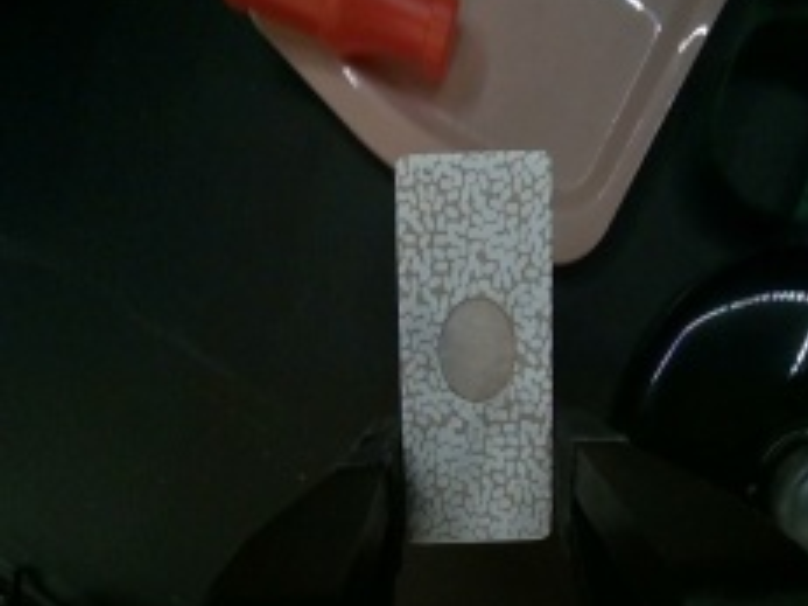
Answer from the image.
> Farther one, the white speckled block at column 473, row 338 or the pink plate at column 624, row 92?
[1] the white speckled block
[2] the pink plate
2
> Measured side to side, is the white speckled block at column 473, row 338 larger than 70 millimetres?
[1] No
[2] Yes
1
